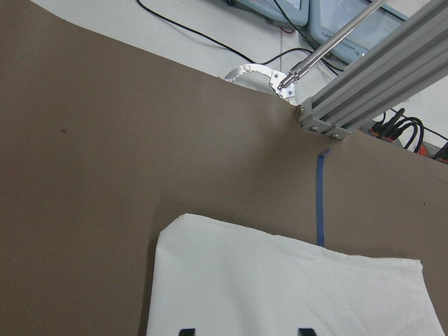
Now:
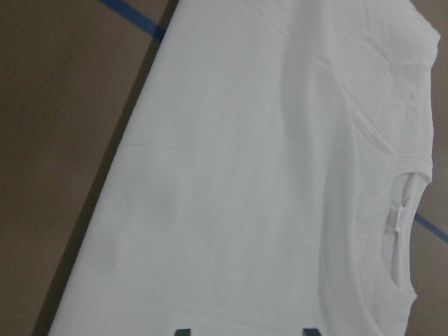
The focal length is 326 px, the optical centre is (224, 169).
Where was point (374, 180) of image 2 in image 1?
out of view
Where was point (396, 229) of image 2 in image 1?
out of view
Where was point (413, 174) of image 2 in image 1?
out of view
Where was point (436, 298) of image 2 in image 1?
out of view
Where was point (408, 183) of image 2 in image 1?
out of view
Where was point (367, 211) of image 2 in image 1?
out of view
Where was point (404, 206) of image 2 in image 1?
out of view
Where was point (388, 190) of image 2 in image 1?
out of view
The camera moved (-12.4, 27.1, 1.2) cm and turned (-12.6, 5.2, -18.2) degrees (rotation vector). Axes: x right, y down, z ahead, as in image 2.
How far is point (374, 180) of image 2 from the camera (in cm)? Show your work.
Same point in image 1: out of view, so can't triangulate
Estimated depth ≈ 34.5 cm
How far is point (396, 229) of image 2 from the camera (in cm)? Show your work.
Same point in image 1: out of view, so can't triangulate
Estimated depth ≈ 36.6 cm
